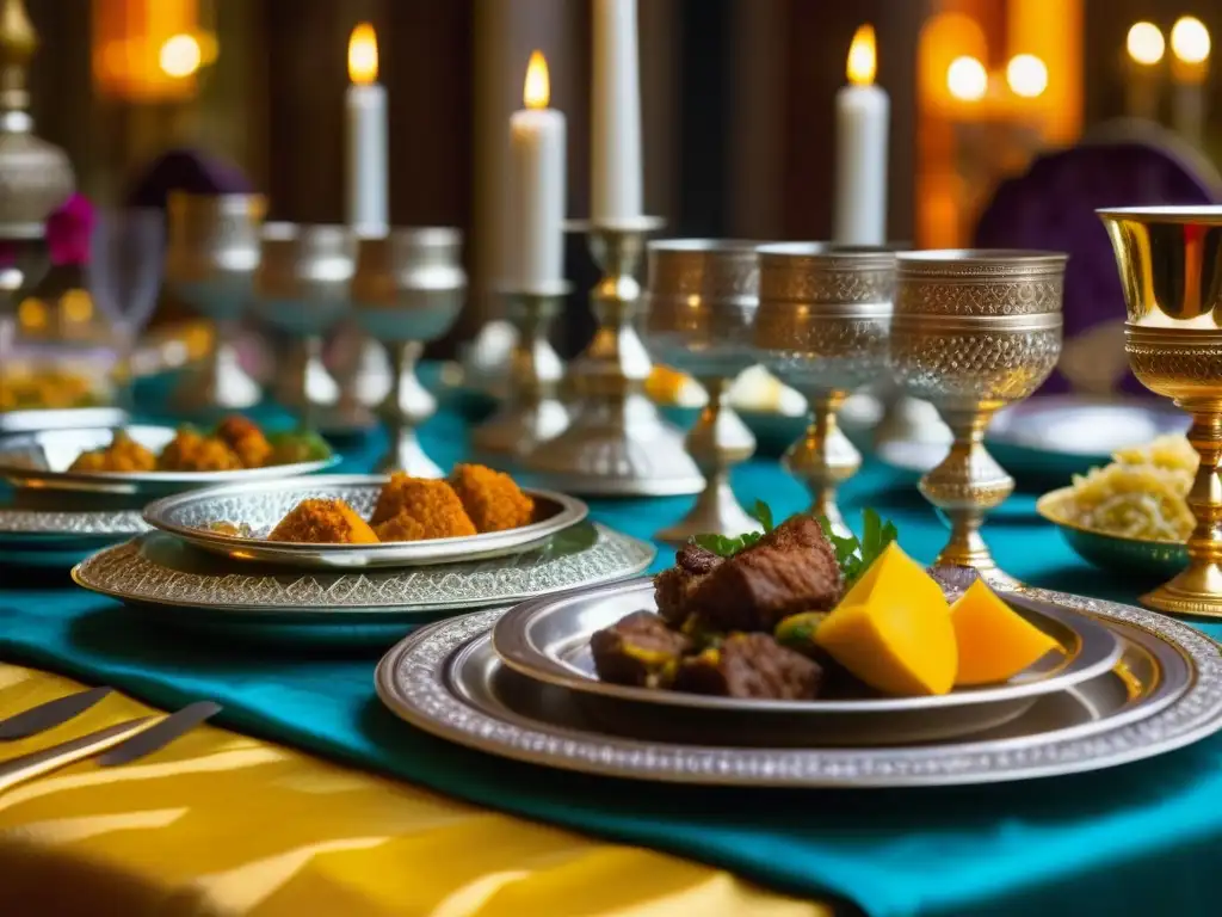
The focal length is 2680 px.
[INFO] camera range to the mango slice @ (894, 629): 94.4cm.
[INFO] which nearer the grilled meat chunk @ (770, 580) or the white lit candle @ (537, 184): The grilled meat chunk.
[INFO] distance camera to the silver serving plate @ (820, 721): 93.4cm.
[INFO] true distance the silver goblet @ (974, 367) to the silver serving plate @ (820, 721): 31.7cm.
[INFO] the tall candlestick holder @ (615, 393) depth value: 160.2cm.
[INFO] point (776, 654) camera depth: 95.3cm.
